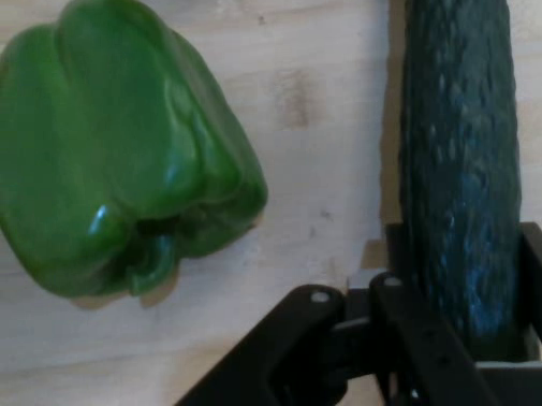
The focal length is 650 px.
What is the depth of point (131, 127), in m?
0.174
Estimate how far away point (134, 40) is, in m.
0.183
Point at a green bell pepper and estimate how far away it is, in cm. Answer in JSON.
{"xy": [118, 148], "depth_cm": 17.2}
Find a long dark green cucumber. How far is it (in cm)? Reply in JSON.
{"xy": [460, 128], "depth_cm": 16.5}
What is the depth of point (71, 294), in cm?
18.2
